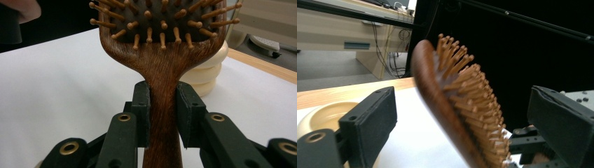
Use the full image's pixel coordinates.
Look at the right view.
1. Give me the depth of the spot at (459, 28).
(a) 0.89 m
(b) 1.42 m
(b) 1.42 m
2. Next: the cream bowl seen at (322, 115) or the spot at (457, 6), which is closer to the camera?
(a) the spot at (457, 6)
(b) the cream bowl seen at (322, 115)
(b) the cream bowl seen at (322, 115)
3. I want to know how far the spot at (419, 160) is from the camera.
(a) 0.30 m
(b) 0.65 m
(a) 0.30 m
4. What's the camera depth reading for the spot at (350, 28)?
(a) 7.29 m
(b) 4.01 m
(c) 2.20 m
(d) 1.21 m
(d) 1.21 m
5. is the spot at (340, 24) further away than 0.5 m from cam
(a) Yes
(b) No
(a) Yes
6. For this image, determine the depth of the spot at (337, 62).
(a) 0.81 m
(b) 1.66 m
(b) 1.66 m
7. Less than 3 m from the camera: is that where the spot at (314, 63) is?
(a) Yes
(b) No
(a) Yes
